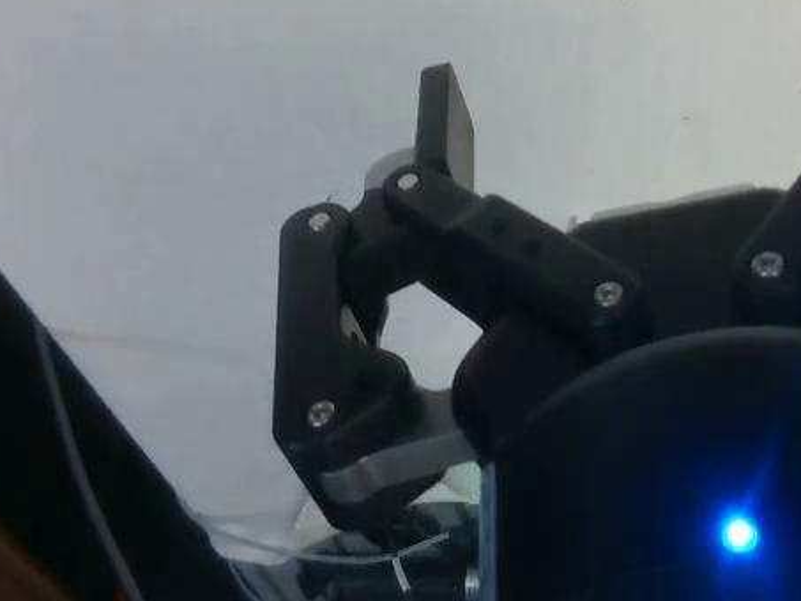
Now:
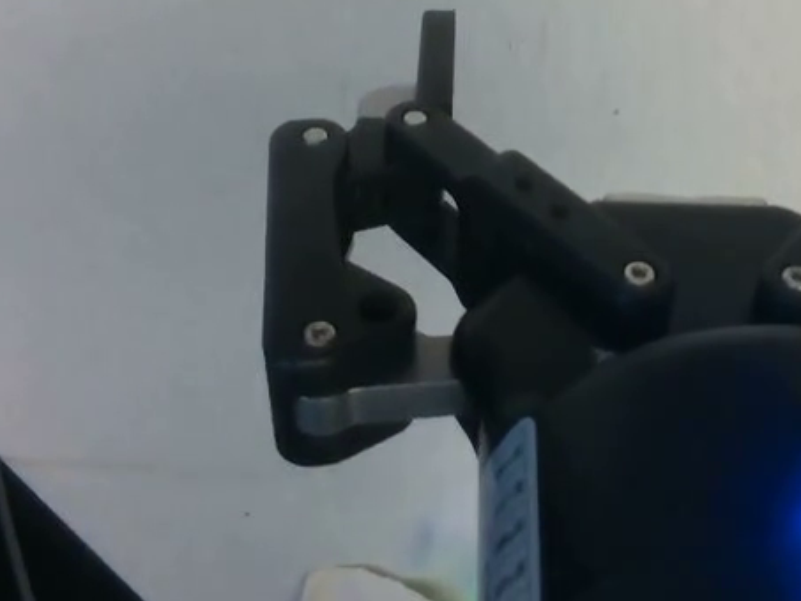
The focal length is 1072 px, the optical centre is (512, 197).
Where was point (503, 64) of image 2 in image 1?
out of view
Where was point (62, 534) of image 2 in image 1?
[96, 410]
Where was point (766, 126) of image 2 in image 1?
[760, 14]
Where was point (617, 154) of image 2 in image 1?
[624, 38]
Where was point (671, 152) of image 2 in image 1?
[672, 38]
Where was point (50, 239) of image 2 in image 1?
[104, 104]
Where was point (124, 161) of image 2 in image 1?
[176, 29]
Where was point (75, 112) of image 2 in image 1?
out of view
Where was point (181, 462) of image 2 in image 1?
[211, 338]
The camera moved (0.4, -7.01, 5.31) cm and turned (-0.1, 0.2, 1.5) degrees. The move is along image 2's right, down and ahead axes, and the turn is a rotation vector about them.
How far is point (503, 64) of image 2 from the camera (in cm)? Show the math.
In image 1: out of view, so can't triangulate
Estimated depth ≈ 50.6 cm
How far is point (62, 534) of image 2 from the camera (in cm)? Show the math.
In image 1: (96, 410)
Lens distortion: small
Without the rotation = (96, 410) rotated by (0.1, -0.2, -1.5) degrees = (98, 419)
Parallax in y = 419 - 534 = -115 px
Pixels from centre = 419 - 197 = 222 px
Depth = (focal length * move down - pixels from centre * move ahead) / parallax = (1072 * (-7.01) - 222 * 5.31) / (-115) = (-7514.72 - 1178.82) / (-115) = -8693.54 / (-115) = 75.6 cm
